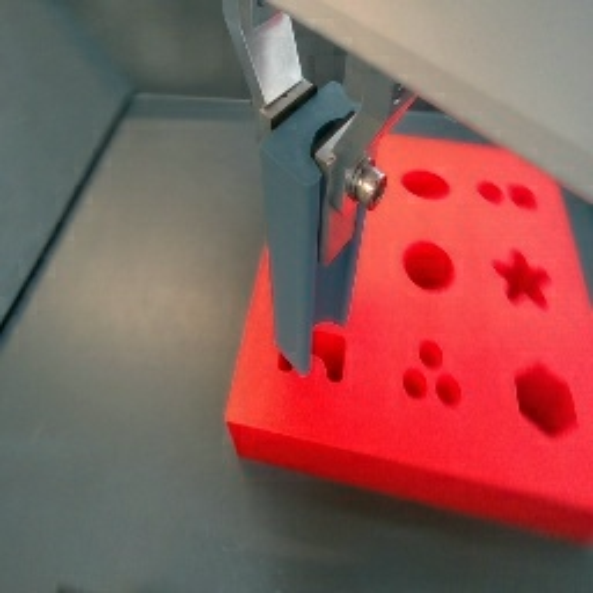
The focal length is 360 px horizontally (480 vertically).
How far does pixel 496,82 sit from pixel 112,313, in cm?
31.7
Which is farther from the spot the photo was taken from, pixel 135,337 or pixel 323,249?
pixel 135,337
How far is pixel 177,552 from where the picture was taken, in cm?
22.8
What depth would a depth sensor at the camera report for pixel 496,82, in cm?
6.2
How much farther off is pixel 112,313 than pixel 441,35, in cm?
24.7
